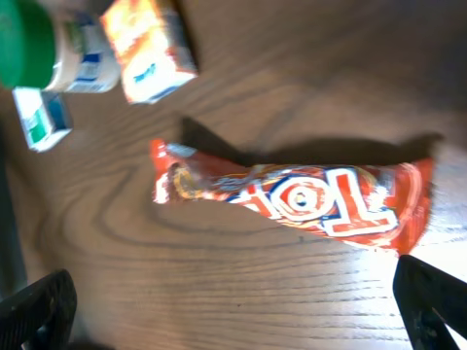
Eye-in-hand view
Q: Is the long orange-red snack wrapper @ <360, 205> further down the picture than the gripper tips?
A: No.
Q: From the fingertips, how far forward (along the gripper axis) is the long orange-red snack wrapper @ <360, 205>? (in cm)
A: 5.5 cm in the pointing direction.
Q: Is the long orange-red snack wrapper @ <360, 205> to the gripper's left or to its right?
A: right
